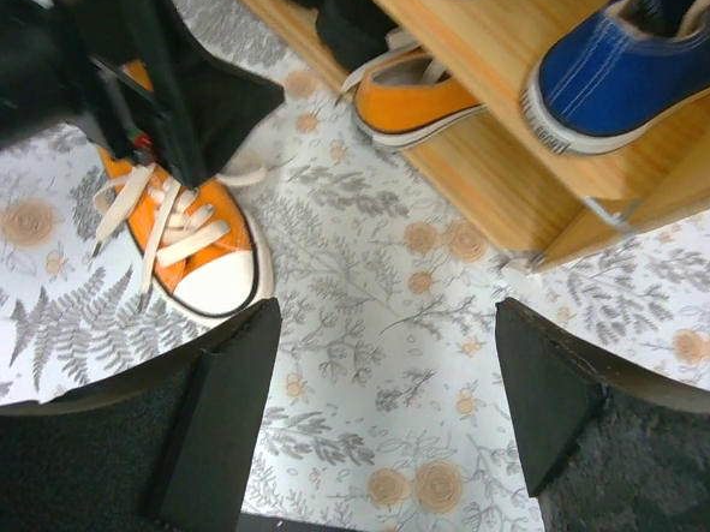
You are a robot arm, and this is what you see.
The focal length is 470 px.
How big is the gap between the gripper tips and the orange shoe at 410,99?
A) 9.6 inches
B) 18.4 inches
A
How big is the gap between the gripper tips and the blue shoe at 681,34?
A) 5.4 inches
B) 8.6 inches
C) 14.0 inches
B
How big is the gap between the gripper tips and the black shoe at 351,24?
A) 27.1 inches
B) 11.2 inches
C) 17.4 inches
B
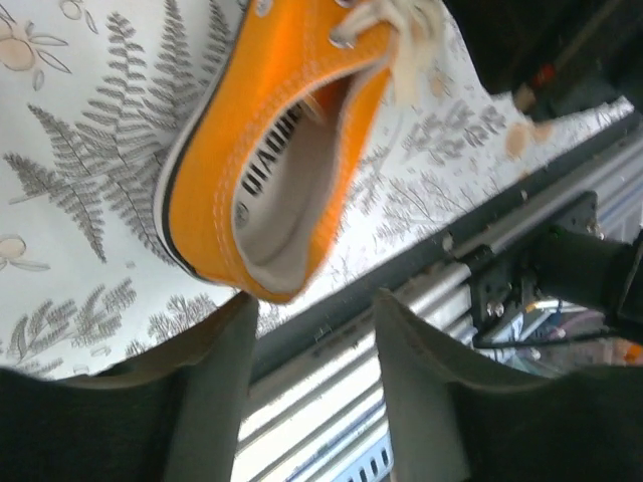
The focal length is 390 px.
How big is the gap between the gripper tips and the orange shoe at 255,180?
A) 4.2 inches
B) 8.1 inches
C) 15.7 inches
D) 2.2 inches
D
